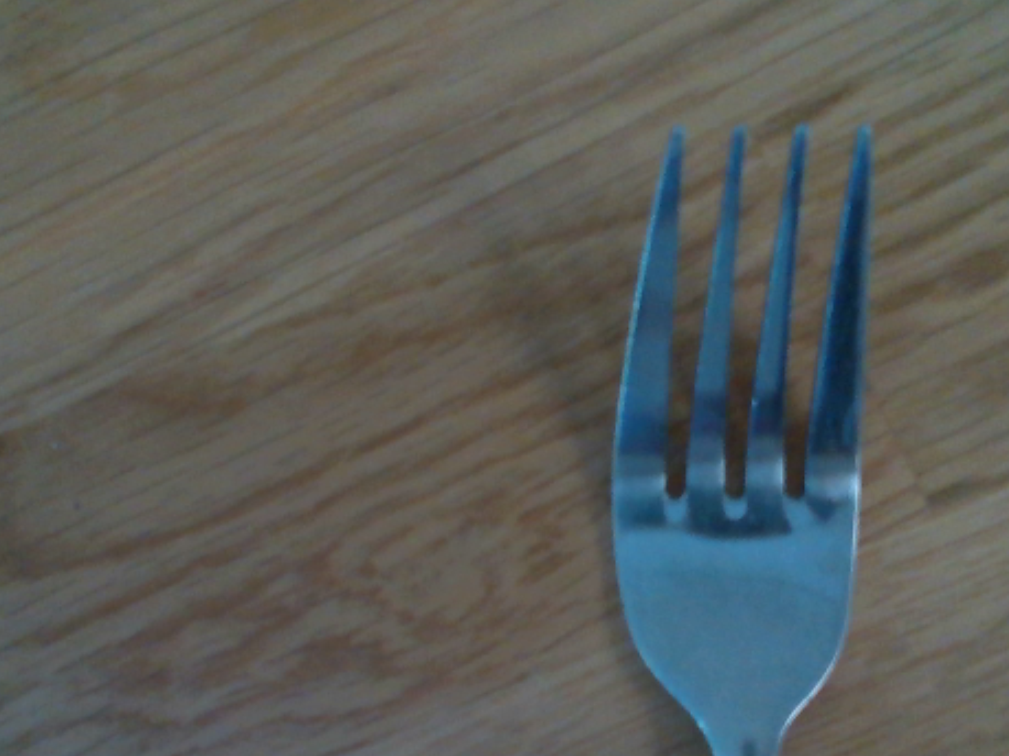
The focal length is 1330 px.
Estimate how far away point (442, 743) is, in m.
0.150
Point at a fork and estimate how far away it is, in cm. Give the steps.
Location: (733, 585)
Edges: (618, 576), (851, 584)
Apparent span = sqrt((851 - 618)^2 + (584 - 576)^2) = 233 px
Actual span ≈ 2.6 cm
Distance from the camera = focal length * actual span / apparent span = 1330 * 2.6 / 233 = 14.8 cm
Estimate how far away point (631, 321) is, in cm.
15.4
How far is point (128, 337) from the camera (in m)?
0.158
